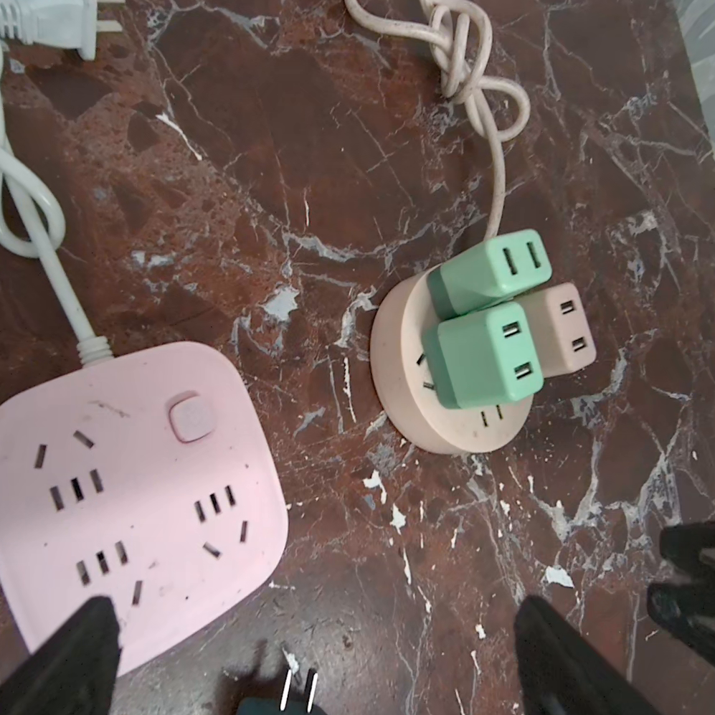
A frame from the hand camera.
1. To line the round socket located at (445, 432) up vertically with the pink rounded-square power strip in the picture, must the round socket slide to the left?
Yes.
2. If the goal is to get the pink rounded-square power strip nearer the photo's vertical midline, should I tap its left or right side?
Left.
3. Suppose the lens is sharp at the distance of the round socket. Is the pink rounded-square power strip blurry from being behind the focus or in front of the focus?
In front of the focus.
